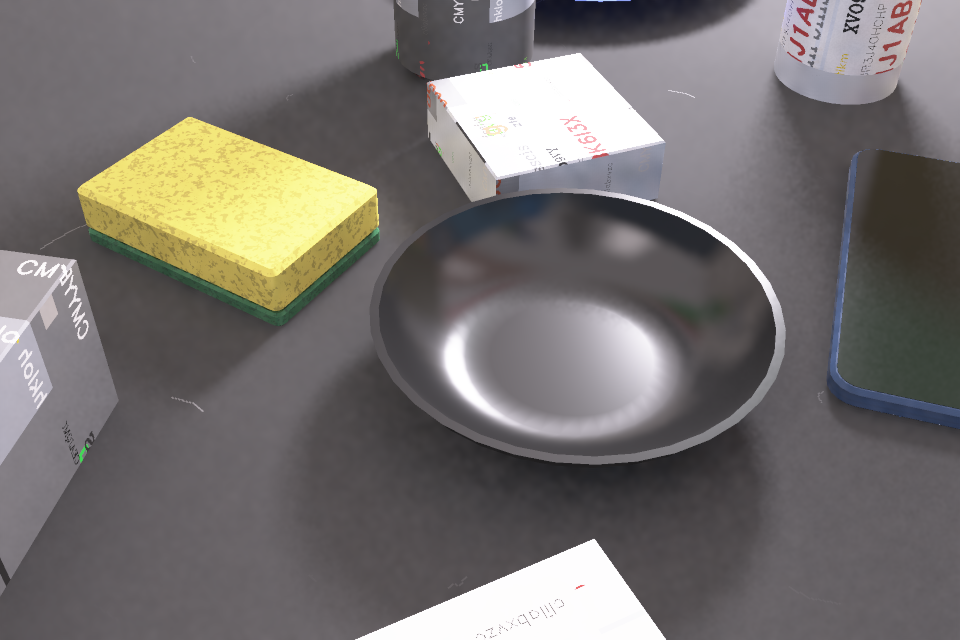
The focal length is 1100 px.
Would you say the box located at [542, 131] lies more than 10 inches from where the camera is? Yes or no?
Yes
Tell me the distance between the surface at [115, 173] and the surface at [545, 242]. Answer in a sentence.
The real-world distance between the surface at [115, 173] and the surface at [545, 242] is approximately 6.4 inches.
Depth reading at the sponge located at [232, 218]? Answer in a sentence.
Judging by eye, the sponge located at [232, 218] is 15.4 inches from the camera.
